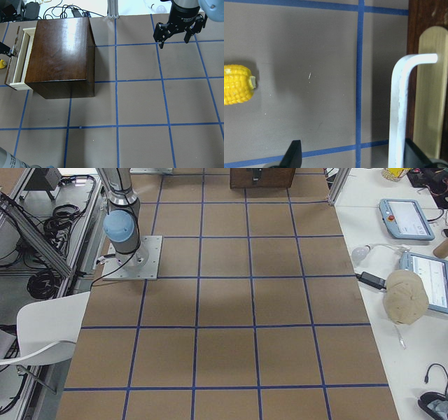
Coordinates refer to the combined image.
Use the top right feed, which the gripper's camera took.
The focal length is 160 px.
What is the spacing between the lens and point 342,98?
0.275 metres

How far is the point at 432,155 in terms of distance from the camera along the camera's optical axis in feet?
0.468

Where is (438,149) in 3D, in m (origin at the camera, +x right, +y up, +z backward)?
(0.087, -0.056, -0.138)

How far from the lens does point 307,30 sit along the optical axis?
242mm

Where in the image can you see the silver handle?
(397, 105)

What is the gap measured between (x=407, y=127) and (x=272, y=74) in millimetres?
193

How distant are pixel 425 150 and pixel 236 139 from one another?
249 millimetres

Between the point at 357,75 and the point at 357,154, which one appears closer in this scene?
the point at 357,75

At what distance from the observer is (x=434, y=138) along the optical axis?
0.458ft

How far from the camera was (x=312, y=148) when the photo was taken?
0.275 metres

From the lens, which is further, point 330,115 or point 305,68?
point 330,115

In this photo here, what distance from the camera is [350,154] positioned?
0.978ft

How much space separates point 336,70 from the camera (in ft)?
0.867

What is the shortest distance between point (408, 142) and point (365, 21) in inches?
7.87

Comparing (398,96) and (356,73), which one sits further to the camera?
(356,73)

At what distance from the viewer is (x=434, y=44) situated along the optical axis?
13.4cm

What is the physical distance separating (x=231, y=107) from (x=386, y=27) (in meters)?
0.272

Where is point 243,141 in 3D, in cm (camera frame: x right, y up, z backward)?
(-14.1, -8.6, -24.3)
